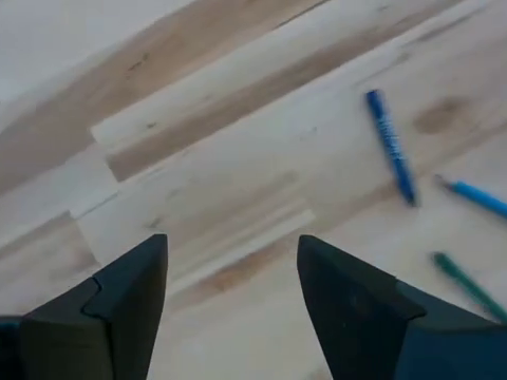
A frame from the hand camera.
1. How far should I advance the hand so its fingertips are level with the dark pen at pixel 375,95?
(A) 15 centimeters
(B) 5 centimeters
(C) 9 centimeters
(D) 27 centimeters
(A) 15 centimeters
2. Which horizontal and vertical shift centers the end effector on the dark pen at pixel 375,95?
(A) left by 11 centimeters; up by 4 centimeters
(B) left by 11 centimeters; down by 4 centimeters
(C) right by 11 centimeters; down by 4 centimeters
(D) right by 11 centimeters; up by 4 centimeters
(D) right by 11 centimeters; up by 4 centimeters
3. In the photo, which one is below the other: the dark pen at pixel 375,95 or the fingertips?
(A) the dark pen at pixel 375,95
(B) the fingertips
(B) the fingertips
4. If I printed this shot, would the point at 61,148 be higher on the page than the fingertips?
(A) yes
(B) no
(A) yes
